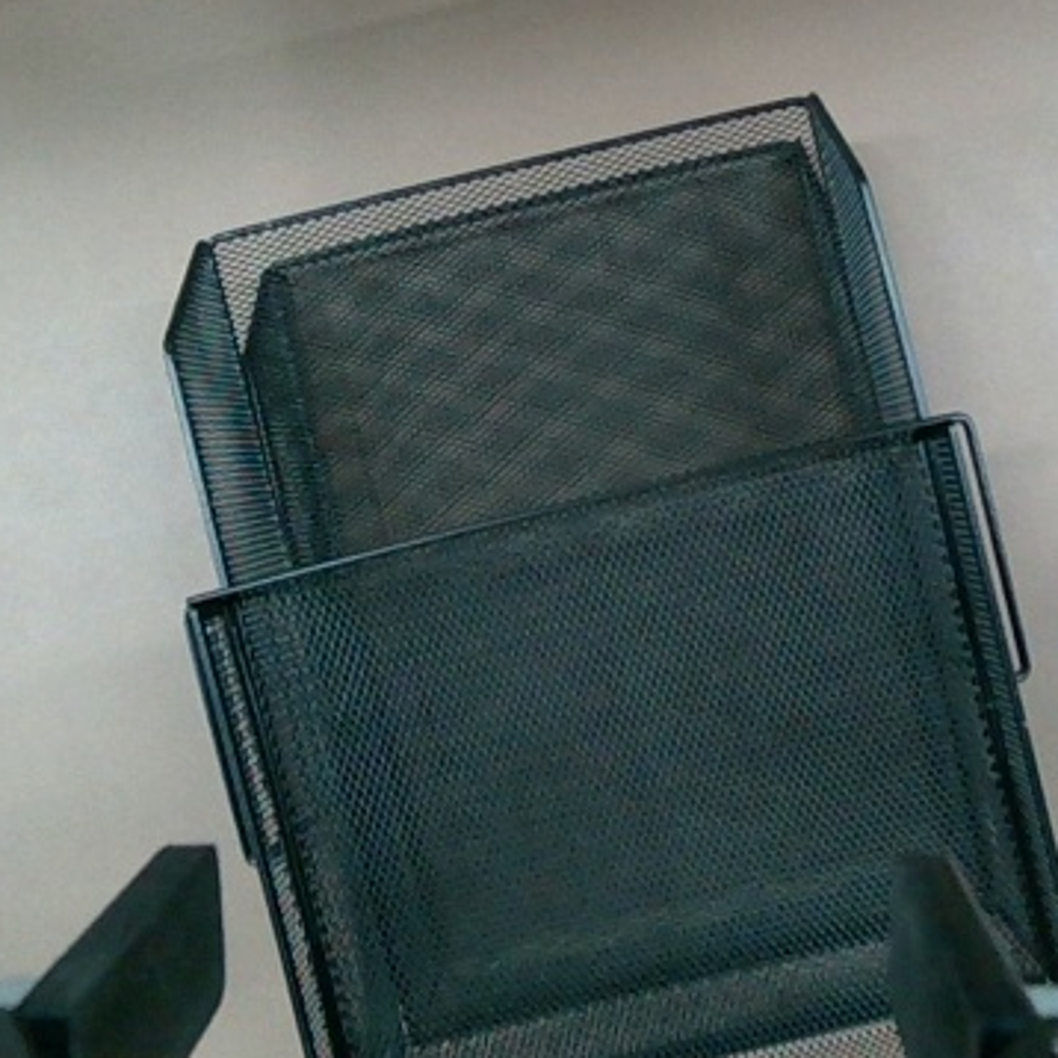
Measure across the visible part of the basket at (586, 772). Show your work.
Actual size: about 25.2 cm
Edges: (269, 903), (1021, 719)
Size in pixels = sqrt((1021 - 269)^2 + (903 - 719)^2) = 774 px
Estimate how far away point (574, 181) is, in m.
0.498
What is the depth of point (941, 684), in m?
0.450
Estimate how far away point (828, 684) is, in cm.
48.9
